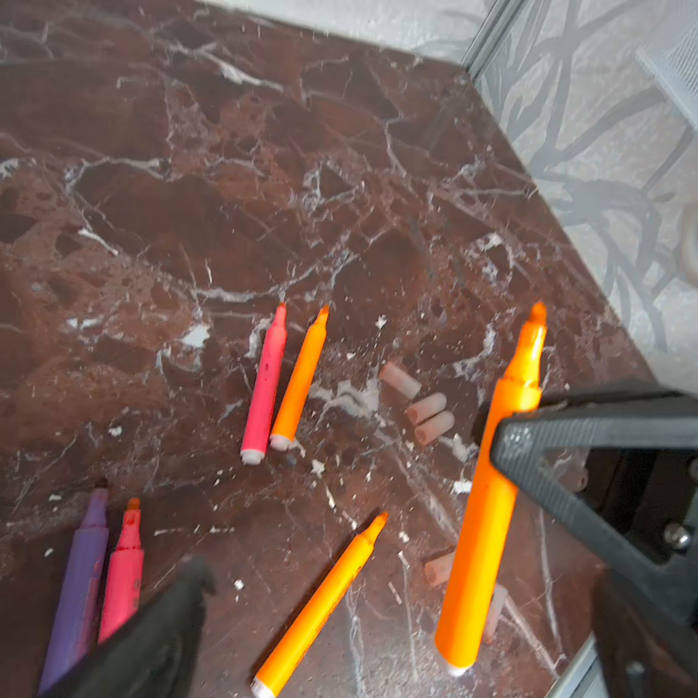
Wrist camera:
### Should a rope on the purple pen at x=70, y=643 be pulled rightwards to centre it in the frame?
yes

### If this photo were printed on thin paper, held up to a light and viewed from the back, on which side would the orange pen at x=518, y=392 be: right or left?
left

### Consider two statements: the pink pen at x=260, y=418 is to the right of the orange pen at x=518, y=392, and the pink pen at x=260, y=418 is to the left of the orange pen at x=518, y=392. Which statement fails, the second claim or the first claim?
the first claim

### If the gripper closed right now aiming at the pink pen at x=260, y=418, on which side of the pink pen at x=260, y=418, from the camera's view, would the gripper close, right or left?
right

### If someone said the camera shows the red-pink pen at x=122, y=587 on the gripper's right, would you agree or disagree?
disagree

### Should someone behind the camera, looking the same way, grab the purple pen at x=70, y=643 with their right or left hand to avoid reaching across their body?
left

